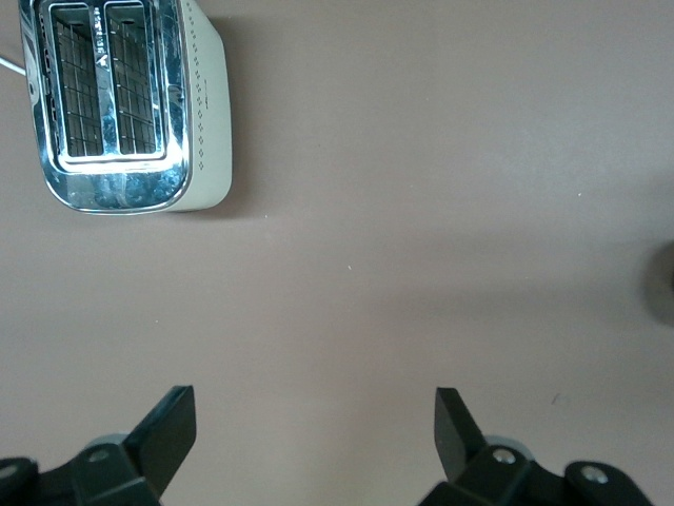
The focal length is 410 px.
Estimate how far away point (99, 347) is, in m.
0.612
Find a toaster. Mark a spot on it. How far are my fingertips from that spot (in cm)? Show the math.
Where the fingertips would meet: pixel (314, 412), depth ~ 16.4 cm
Toaster: pixel (127, 74), depth ~ 41.8 cm
Forward = object depth - fingertip depth = 41.8 - 16.4 = 25.4 cm
Right of the fingertips ~ -20.9 cm
Down from the fingertips ~ -25.2 cm
Straight-line distance = sqrt(forward**2 + right**2 + down**2) = sqrt(25.4**2 + (-20.9)**2 + (-25.2)**2) = 41.4 cm
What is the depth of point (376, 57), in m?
0.554
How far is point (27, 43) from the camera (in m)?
0.394
